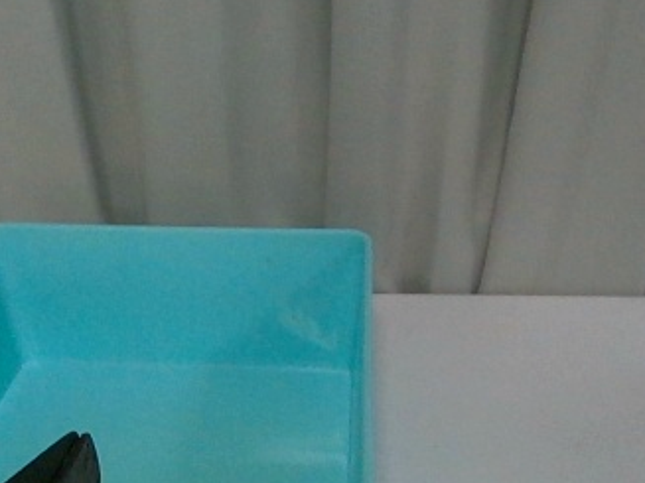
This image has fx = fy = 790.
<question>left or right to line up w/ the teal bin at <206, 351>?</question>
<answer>Left</answer>
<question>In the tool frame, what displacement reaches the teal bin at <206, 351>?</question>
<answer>Left: 9.1 centimeters; down: 23.8 centimeters; forward: 35.1 centimeters</answer>
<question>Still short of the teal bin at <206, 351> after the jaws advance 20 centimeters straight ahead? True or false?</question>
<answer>True</answer>
